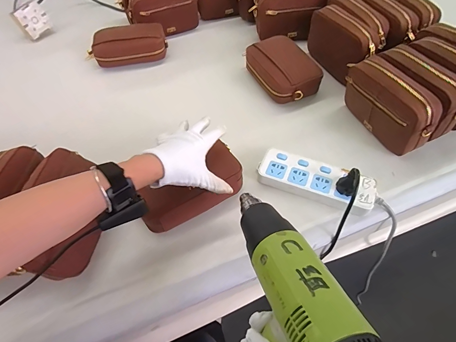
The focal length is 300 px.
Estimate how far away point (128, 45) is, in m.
0.793
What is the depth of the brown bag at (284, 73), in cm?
72.4
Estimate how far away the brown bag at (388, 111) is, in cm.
58.8
